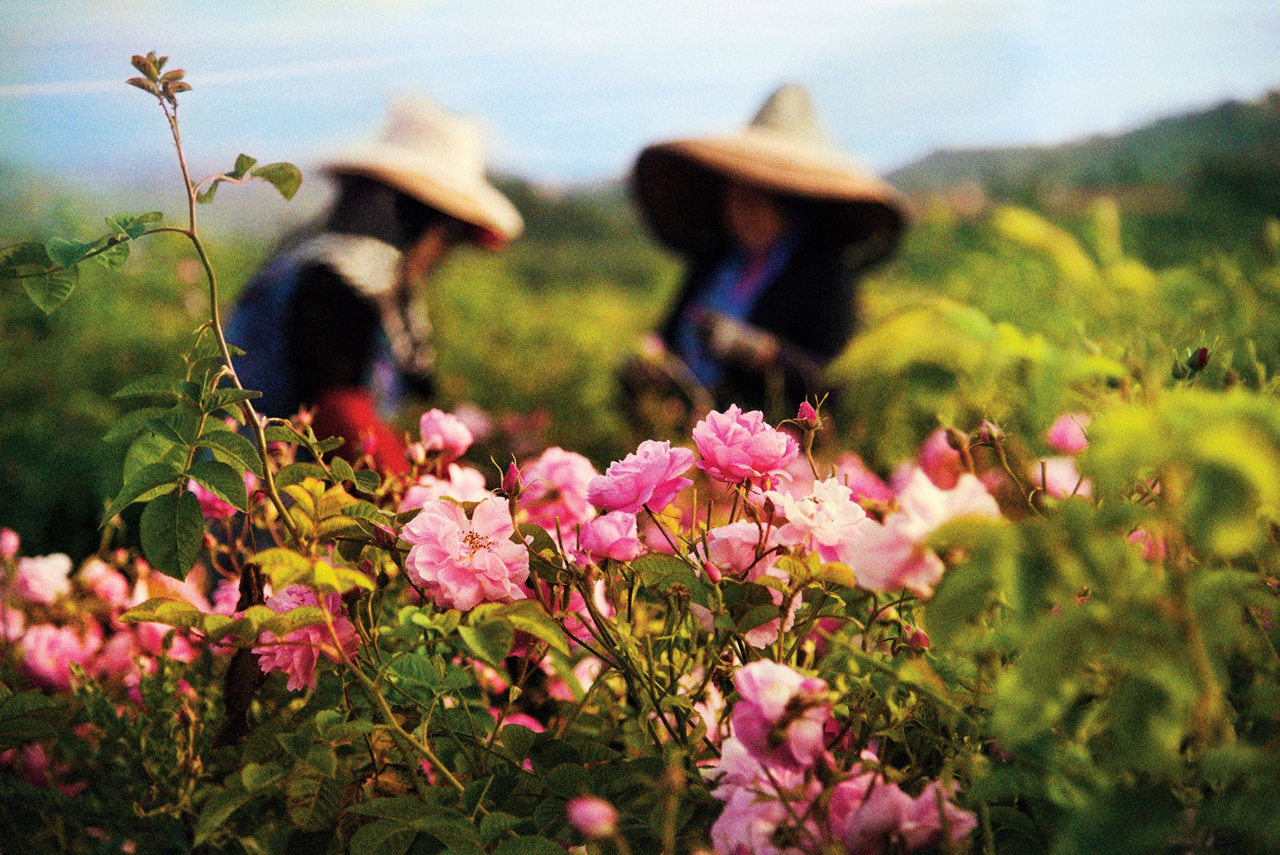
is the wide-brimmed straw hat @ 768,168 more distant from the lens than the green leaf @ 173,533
Yep
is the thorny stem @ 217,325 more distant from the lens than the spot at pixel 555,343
Nope
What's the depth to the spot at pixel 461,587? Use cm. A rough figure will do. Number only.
78
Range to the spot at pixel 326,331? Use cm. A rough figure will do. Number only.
187
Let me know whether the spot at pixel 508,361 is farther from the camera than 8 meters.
Nope
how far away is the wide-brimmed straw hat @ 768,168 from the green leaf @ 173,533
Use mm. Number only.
1740
